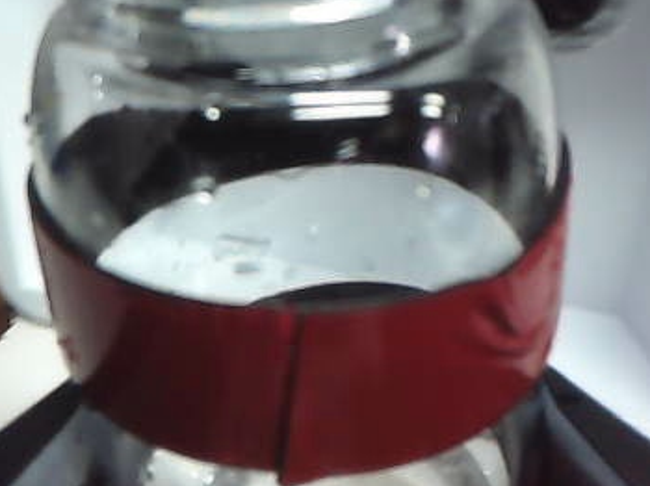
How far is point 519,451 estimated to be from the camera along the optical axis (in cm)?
9.4

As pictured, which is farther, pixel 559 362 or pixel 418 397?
pixel 559 362

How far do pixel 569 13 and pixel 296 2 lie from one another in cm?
14.5

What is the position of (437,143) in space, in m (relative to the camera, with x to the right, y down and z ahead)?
(0.011, -0.009, 0.080)

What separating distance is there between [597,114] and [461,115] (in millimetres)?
188

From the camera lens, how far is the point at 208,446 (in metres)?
0.080

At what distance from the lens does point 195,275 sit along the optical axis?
0.077m

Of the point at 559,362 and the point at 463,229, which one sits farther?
the point at 559,362

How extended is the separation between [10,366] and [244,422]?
0.247 meters

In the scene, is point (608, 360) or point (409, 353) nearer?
point (409, 353)

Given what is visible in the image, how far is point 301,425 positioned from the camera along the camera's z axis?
77 mm

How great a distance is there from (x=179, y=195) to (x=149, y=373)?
17mm

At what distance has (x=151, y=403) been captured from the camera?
0.263ft

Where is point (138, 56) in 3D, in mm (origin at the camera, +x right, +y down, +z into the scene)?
(-18, -18, 80)

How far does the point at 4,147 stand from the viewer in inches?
11.21

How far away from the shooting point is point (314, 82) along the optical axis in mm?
78

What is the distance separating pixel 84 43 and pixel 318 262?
3.2cm

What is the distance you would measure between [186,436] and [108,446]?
0.051ft

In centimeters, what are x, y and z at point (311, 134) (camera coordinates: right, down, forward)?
(-0.1, -1.0, 7.8)

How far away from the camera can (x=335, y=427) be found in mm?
78

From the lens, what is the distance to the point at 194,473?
0.275 feet
